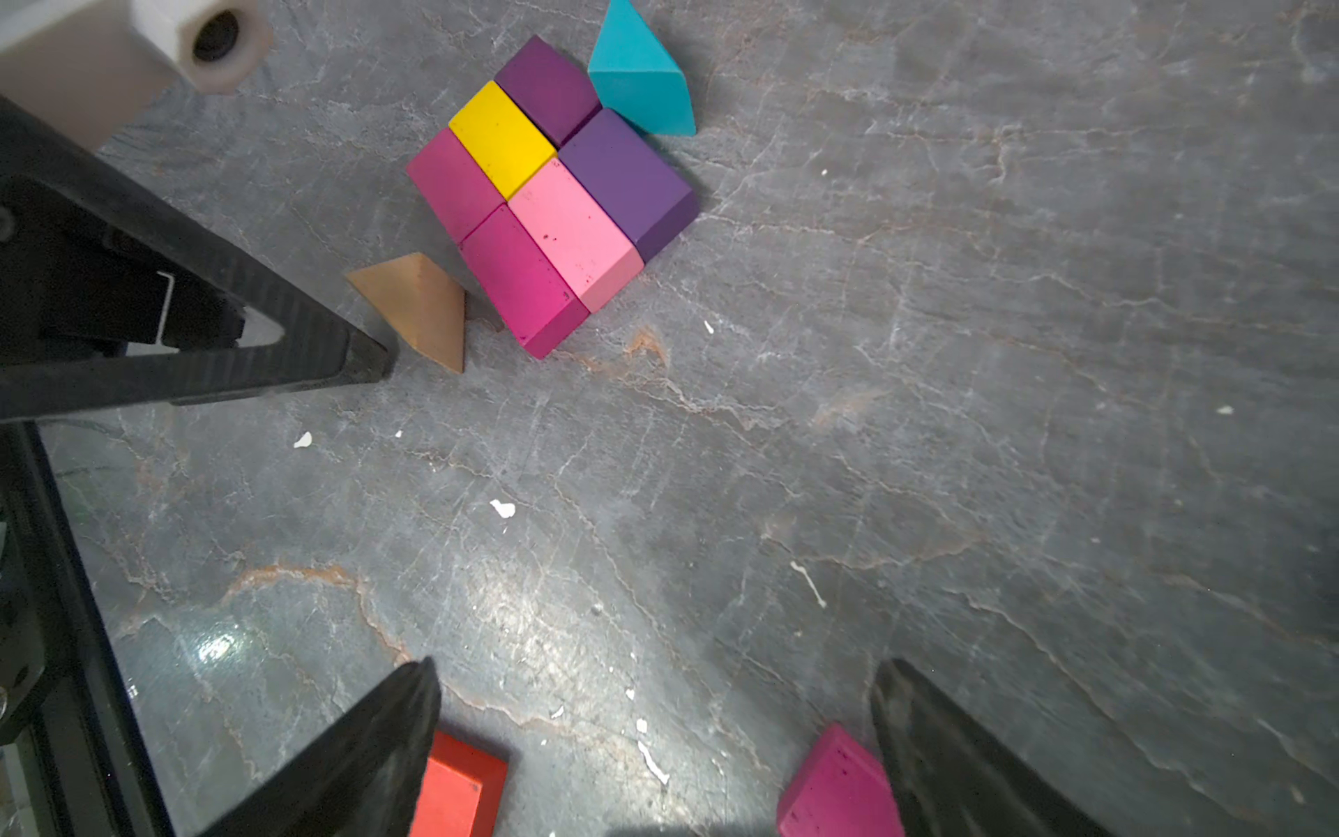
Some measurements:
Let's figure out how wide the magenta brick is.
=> 2.8 centimeters
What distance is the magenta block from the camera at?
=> 12.3 centimeters
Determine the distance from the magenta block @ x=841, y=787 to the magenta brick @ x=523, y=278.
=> 19.0 centimeters
